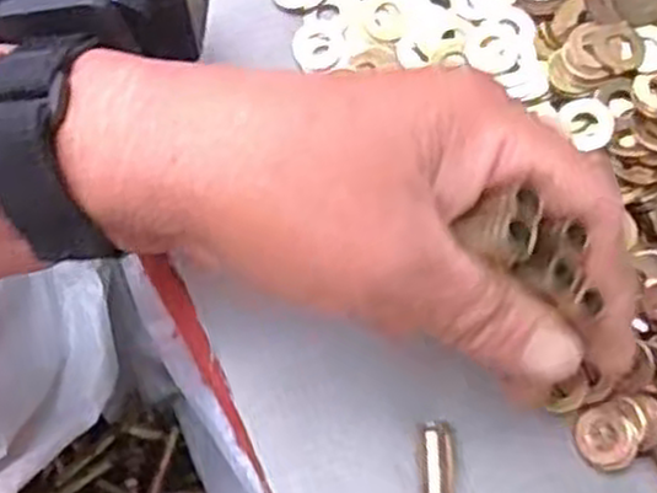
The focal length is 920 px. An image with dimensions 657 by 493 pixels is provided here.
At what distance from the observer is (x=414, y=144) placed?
8.36 inches

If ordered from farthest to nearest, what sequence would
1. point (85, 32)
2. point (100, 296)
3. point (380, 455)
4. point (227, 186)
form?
point (100, 296), point (380, 455), point (85, 32), point (227, 186)

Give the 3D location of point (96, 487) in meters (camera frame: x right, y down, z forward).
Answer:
(-0.148, 0.152, 0.596)

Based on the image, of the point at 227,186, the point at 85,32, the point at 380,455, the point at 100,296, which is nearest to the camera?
the point at 227,186

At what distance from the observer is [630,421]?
28.0 centimetres

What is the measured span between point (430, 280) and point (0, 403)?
25.2 centimetres

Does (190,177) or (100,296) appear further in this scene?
(100,296)

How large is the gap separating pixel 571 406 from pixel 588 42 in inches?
4.38

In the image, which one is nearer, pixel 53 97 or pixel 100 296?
pixel 53 97

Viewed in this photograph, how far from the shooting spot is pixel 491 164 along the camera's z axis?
0.716 ft

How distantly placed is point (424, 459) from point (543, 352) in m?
0.060

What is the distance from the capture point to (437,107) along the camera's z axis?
0.703 ft

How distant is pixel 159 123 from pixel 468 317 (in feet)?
0.282

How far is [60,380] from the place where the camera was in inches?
17.80

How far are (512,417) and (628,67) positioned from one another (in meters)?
0.112

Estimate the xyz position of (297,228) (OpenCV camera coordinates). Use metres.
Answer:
(-0.007, -0.004, 0.208)

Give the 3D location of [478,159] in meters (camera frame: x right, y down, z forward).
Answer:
(0.035, -0.021, 0.216)

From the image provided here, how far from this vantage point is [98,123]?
21.4 centimetres

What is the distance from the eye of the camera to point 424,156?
214mm

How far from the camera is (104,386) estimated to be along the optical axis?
0.456 metres

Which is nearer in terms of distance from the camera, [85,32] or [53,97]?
[53,97]

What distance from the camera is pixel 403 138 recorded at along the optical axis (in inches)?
8.34

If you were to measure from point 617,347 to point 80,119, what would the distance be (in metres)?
0.145
